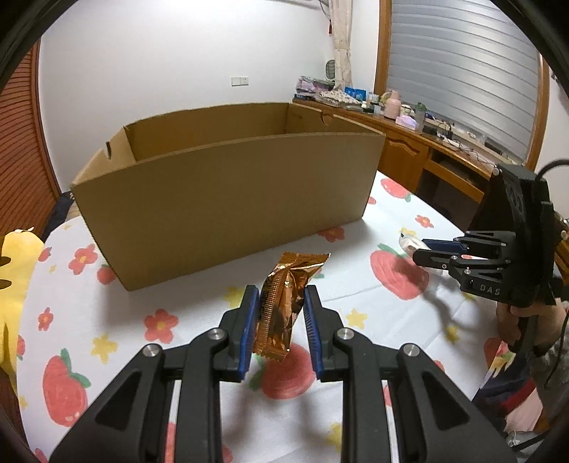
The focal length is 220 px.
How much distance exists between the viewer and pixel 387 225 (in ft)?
0.928

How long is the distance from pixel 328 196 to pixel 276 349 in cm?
16.7

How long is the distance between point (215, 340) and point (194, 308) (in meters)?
0.113

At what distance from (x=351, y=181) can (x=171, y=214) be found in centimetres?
18.4

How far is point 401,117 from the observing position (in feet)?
3.917

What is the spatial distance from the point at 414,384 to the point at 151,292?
0.699 feet

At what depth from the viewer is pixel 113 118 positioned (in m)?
1.225

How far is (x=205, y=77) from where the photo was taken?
1454 mm

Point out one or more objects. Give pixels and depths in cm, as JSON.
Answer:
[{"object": "cardboard box", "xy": [227, 192], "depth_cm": 16.4}]

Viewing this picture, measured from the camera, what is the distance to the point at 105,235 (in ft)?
0.423

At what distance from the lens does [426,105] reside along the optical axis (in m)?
1.213

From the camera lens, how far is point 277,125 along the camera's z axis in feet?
1.229

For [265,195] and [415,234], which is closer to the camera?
[265,195]

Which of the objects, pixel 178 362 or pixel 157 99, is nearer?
pixel 178 362

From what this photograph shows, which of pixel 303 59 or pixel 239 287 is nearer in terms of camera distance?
pixel 239 287

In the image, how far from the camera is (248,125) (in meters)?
0.350

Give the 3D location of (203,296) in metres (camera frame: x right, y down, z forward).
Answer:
(-0.072, 0.054, 0.182)

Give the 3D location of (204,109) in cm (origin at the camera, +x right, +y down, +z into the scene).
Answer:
(-12.8, -20.7, 29.7)
